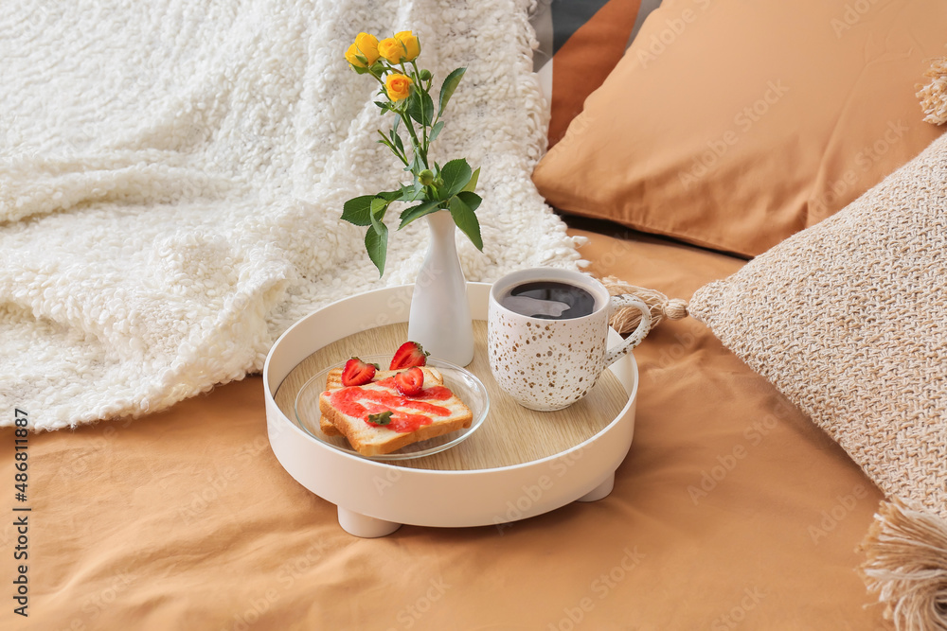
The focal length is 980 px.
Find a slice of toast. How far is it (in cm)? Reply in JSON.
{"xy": [401, 420], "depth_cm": 73.0}
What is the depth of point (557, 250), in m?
1.058
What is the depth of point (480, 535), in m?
0.728
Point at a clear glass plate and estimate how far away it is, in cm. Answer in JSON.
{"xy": [413, 449], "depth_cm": 73.9}
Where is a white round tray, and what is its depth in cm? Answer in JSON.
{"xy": [419, 487], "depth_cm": 69.3}
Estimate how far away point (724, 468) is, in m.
0.794
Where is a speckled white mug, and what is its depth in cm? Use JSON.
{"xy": [555, 343], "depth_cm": 74.6}
